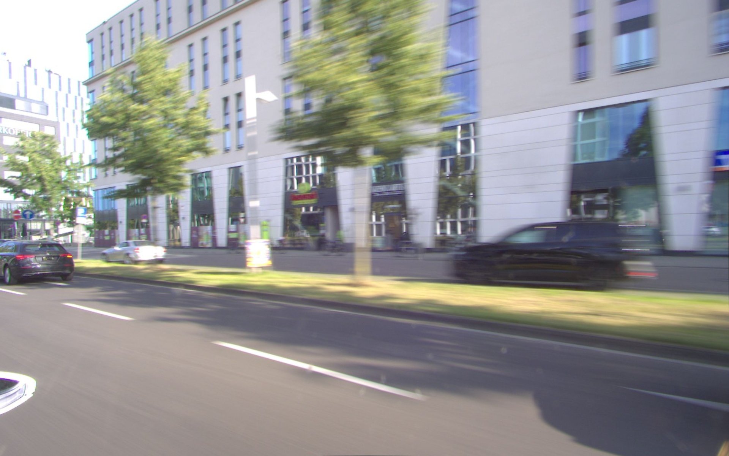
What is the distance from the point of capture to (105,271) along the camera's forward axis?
14880 mm

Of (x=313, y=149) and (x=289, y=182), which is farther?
(x=289, y=182)

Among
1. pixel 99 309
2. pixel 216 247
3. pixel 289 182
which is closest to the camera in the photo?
pixel 99 309

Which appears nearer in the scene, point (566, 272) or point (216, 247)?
point (566, 272)

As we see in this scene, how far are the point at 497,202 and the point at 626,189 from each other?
5845 mm

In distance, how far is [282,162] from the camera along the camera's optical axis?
29.0 m

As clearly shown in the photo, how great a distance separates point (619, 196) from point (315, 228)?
1869cm

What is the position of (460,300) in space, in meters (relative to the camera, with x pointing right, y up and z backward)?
(2.00, -1.32, -7.83)

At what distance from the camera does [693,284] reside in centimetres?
989

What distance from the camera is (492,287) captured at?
931 cm

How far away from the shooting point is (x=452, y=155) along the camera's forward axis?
27.0 metres

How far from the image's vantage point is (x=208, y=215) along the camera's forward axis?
1349 inches

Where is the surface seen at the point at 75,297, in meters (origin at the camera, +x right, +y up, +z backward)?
(-7.41, -1.53, -9.54)

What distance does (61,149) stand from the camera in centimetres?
2009

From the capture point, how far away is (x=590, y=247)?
334 inches

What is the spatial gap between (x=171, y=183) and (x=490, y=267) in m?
11.4

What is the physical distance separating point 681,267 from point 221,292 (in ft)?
51.0

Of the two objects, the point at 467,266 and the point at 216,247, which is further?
the point at 216,247

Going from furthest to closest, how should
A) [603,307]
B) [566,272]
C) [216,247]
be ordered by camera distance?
[216,247], [566,272], [603,307]

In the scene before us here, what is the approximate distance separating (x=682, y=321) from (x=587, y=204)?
1611 centimetres

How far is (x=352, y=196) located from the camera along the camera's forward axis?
2556cm

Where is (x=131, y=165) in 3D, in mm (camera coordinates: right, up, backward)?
(-9048, 2568, -14456)

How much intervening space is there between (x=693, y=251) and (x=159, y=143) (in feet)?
73.1
